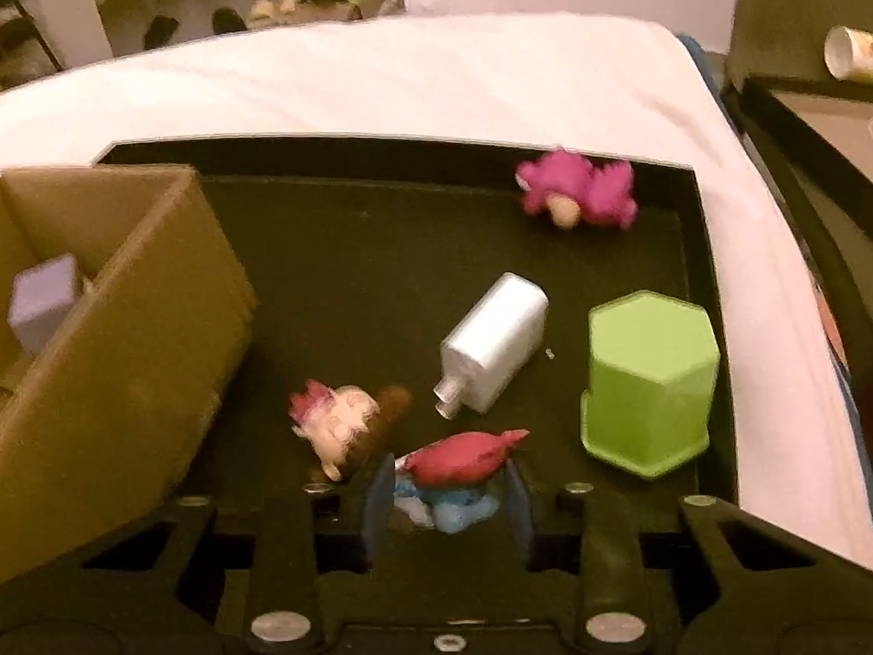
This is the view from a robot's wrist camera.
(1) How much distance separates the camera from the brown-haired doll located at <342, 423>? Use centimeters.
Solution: Somewhere near 19.9 cm.
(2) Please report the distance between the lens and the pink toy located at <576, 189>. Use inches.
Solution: Close to 11.0 in.
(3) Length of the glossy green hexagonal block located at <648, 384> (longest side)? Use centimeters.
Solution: 6.9 cm.
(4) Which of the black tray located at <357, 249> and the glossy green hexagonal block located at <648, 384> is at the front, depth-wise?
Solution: The glossy green hexagonal block is nearer the lens.
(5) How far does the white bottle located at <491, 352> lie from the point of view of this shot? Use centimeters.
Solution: It's roughly 20.9 cm from the lens.
